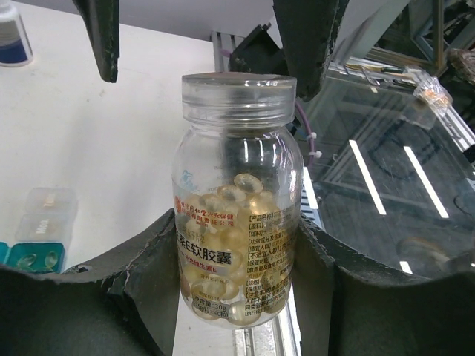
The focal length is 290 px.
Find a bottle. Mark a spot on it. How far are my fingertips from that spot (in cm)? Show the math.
Where the fingertips would meet: at (238, 216), depth ≈ 14.9 cm
Bottle: at (237, 208), depth ≈ 9.5 cm
Forward = object depth − fingertip depth = 9.5 − 14.9 = -5.4 cm
Right of the fingertips ≈ 0.0 cm
Down from the fingertips ≈ -0.9 cm
Total distance = √(forward² + right² + down²) = √((-5.4)² + 0.0² + (-0.9)²) = 5.5 cm
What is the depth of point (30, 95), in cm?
37.3
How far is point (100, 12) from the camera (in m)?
0.093
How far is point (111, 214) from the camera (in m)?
0.306
